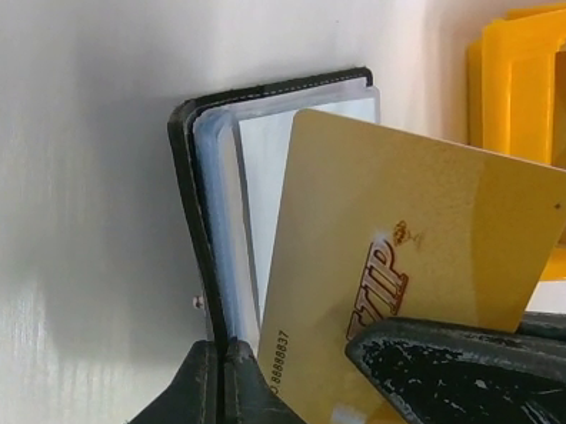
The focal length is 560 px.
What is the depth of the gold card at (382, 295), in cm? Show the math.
True size ≈ 5.8 cm
Opposite edges: (272, 270), (514, 327)
Size in pixels = sqrt((514 - 272)^2 + (327 - 270)^2) = 249 px
Depth = focal length * true size / size in pixels = 560 * 5.8 / 249 = 13.0 cm
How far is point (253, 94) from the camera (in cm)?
19.3
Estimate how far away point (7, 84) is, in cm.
14.9
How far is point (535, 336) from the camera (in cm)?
11.1
